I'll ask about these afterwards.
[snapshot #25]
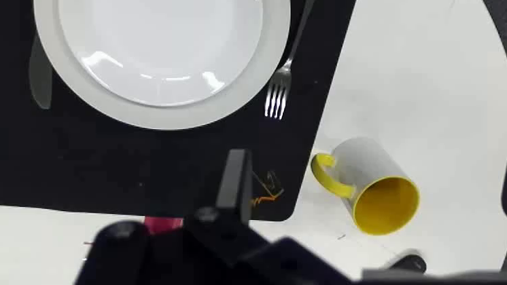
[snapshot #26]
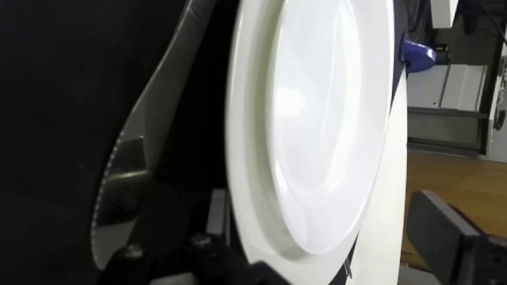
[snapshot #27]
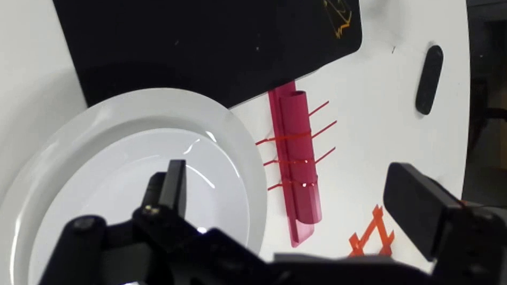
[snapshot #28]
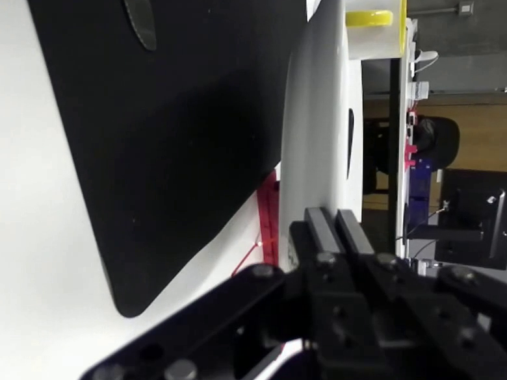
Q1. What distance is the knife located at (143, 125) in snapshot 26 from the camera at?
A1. 5.7 in

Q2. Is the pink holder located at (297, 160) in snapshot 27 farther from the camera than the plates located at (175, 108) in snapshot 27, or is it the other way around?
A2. The pink holder

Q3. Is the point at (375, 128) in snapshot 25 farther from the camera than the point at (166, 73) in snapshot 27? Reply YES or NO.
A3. YES

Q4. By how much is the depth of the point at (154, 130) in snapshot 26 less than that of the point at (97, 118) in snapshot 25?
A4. 14.4 in

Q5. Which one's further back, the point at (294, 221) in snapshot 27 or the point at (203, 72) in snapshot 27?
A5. The point at (294, 221) in snapshot 27

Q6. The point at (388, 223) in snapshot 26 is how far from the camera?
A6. 20.2 in

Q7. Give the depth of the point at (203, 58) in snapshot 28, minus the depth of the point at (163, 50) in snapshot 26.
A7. 4.8 in

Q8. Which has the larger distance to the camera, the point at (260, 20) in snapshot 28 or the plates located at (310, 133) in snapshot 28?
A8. The point at (260, 20) in snapshot 28

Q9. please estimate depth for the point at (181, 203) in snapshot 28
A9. 10.2 in

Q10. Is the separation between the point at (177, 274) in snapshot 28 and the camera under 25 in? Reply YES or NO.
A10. YES

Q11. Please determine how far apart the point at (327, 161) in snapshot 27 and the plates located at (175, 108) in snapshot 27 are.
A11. 10.1 in

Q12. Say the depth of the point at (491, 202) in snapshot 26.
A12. 131.0 in

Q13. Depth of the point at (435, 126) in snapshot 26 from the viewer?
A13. 138.2 in

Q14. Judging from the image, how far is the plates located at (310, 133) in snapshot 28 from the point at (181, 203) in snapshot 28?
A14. 3.8 in

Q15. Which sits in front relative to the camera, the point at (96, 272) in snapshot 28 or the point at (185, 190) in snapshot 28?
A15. The point at (96, 272) in snapshot 28

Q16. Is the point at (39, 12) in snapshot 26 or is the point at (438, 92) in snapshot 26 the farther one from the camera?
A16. The point at (438, 92) in snapshot 26

